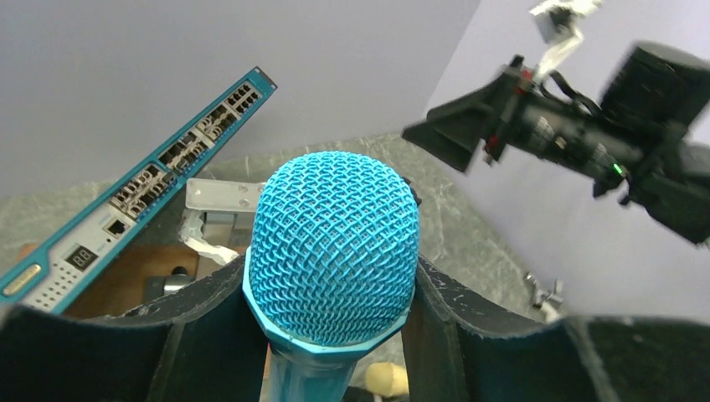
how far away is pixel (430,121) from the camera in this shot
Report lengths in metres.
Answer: 0.357 metres
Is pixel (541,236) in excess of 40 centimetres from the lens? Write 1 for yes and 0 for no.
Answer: 1
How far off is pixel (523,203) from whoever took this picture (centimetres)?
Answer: 84.7 centimetres
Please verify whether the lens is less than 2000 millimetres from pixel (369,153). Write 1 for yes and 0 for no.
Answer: 1
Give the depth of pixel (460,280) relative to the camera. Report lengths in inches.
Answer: 29.5 inches
